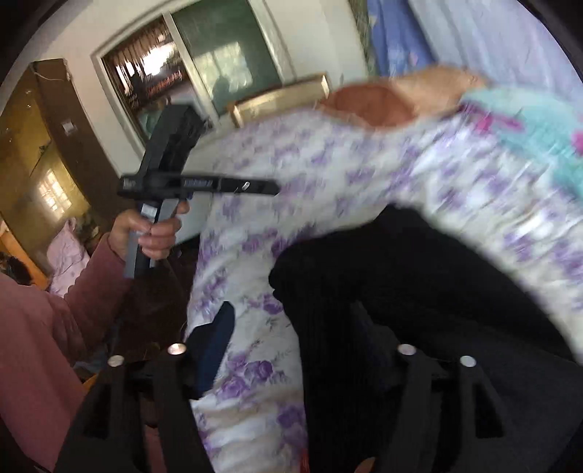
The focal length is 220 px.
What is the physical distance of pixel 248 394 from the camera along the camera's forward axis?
12.9 centimetres

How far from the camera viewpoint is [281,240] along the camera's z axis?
0.234m

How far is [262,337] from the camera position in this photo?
160mm

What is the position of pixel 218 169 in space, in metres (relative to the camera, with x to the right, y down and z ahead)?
(-0.178, -0.184, 0.491)

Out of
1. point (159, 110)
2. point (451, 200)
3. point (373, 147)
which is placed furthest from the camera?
point (159, 110)

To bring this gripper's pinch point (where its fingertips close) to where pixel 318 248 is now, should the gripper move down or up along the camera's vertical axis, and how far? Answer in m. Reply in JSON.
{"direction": "up", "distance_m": 0.035}

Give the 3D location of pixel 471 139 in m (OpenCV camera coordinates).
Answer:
(0.330, -0.201, 0.280)

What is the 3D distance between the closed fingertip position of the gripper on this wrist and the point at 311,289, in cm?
3.5

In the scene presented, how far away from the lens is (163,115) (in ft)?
0.617

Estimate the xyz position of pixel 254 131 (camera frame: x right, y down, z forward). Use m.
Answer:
(-0.126, -0.374, 0.650)

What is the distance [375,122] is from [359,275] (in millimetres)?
396

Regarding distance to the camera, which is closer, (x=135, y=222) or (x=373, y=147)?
(x=135, y=222)

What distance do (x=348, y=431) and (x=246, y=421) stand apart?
0.070 m

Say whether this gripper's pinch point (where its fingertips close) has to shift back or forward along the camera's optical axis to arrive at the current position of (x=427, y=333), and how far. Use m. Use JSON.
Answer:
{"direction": "back", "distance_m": 0.022}

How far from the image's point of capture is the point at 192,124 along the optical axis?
0.768 ft

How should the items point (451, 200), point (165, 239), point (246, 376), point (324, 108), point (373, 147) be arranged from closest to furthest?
point (246, 376) → point (451, 200) → point (165, 239) → point (373, 147) → point (324, 108)

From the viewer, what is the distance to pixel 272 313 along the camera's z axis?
174mm

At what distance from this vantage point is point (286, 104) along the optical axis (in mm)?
1179

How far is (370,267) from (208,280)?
0.162m

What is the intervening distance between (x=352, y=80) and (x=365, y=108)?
1.070 m

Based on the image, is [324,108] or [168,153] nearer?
[168,153]

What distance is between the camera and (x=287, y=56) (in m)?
1.044

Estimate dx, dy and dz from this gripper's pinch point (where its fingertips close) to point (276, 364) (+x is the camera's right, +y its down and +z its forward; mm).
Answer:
(-13, 46, 13)

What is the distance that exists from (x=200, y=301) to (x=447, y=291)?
0.704 ft

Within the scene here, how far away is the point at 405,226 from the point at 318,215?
0.102 m

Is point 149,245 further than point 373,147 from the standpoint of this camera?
No

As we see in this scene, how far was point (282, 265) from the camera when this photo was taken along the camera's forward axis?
0.187m
